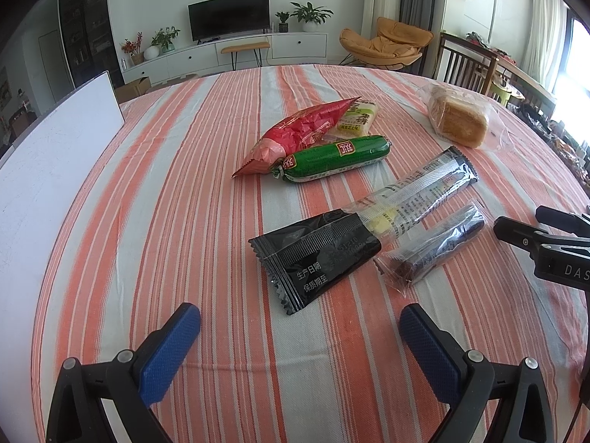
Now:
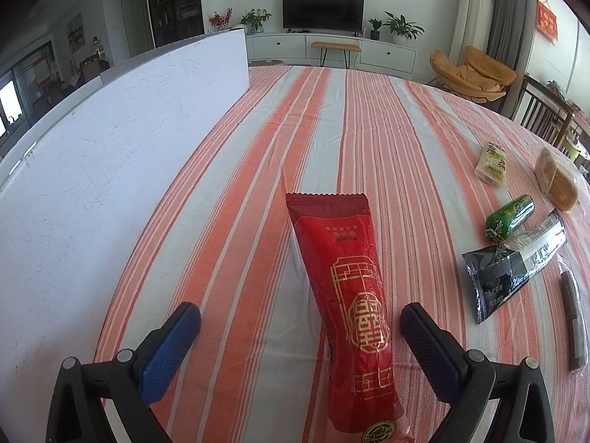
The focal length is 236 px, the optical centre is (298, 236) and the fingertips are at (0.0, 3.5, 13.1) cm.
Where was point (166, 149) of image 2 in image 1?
[47, 209]
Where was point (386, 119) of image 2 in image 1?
[231, 116]
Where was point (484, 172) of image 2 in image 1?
[335, 134]
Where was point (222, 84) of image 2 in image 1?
[89, 135]
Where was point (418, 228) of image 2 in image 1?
[222, 222]
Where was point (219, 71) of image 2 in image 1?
[83, 125]
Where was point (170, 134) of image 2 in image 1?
[47, 197]
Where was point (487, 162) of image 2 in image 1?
[341, 122]
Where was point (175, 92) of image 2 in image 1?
[44, 162]
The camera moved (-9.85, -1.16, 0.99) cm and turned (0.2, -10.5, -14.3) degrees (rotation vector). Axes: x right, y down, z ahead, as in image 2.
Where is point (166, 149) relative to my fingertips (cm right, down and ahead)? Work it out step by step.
In image 1: (47, 209)
Lens distortion: too large to triangulate
Depth by eye ≈ 15.2 cm
Right of the camera ≈ -10.2 cm
Down from the camera ≈ -6.8 cm
From the fingertips = (right, down, depth) - fingertips = (-10.2, -6.8, 15.2) - (0.0, 3.5, 13.1) = (-10.2, -10.3, 2.1) cm
Would closing now pinch that exact spot? no
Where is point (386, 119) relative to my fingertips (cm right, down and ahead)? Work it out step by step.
In image 1: (231, 116)
Lens distortion: too large to triangulate
Depth by eye ≈ 23.8 cm
Right of the camera ≈ 10.2 cm
Down from the camera ≈ -13.7 cm
From the fingertips = (right, down, depth) - fingertips = (10.2, -13.7, 23.8) - (0.0, 3.5, 13.1) = (10.2, -17.2, 10.7) cm
Would closing now pinch that exact spot? no
